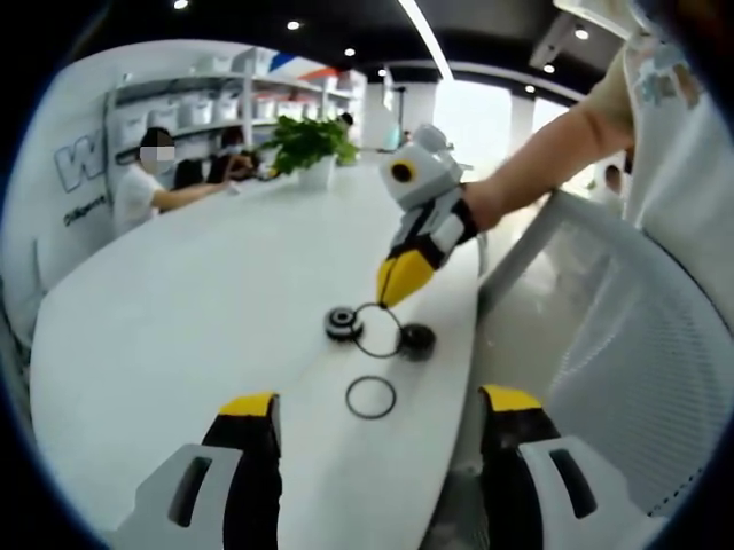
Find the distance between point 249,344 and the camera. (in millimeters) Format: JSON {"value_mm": 241}
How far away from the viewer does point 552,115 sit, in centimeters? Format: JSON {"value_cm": 295.7}
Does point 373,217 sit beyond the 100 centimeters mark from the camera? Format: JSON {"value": false}
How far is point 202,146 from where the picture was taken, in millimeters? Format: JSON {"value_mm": 1801}
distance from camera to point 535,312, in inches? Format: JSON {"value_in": 9.9}
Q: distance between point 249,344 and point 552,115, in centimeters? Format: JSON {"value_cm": 563.7}
